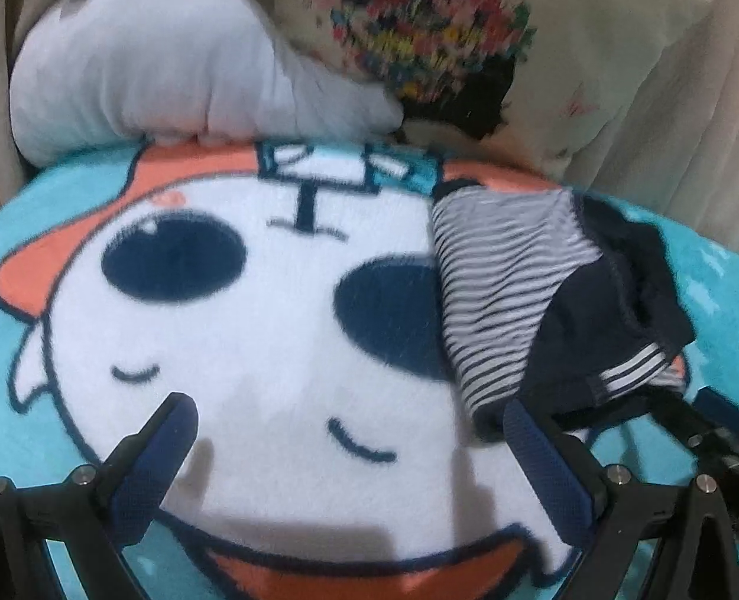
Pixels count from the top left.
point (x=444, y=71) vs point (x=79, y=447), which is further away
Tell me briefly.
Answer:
Point (x=444, y=71) is further away.
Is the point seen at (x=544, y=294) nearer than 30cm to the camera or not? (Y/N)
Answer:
Y
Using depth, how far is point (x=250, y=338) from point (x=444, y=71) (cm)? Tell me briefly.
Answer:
It's about 23.9cm.
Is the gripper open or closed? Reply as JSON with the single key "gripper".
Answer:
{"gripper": "open"}
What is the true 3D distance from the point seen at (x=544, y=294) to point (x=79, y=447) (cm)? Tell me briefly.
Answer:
24.3cm
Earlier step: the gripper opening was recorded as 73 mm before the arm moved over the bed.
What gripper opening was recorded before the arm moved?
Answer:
The recorded gripper opening was 73 mm.
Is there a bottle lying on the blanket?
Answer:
No, there isn't.
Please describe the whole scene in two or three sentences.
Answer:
A folded piece of dark clothing with black and white stripes lies on a soft blanket printed with a large cartoon face in white, orange and blue. Behind it are a plain white cushion and a pale one with a colourful floral design. Dark gripper jaws reach in from the bottom of the view.
